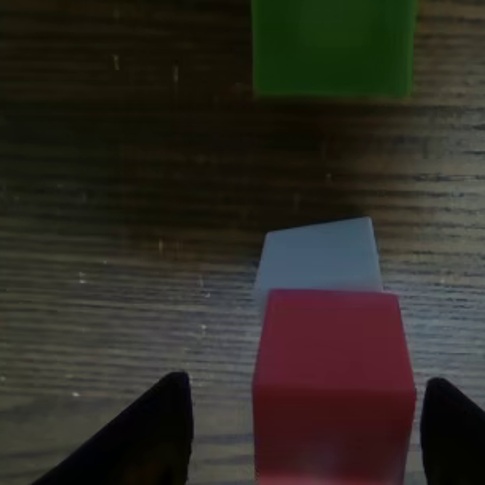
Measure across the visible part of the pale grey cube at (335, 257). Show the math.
True size ≈ 2.6 cm
Edge pixels: (260, 267), (378, 252)
Size in the image = √((378 − 260)² + (267 − 252)²) = 119 px
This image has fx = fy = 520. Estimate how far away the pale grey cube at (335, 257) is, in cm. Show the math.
Distance from the camera = focal length × true size / size in the image = 520 × 2.6 / 119 = 11.4 cm
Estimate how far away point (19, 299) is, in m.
0.138
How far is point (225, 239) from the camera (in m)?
0.127
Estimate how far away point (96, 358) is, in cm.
14.5
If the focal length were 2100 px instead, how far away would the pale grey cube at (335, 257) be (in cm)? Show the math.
Distance from the camera = focal length × true size / size in the image = 2100 × 2.6 / 119 = 45.9 cm
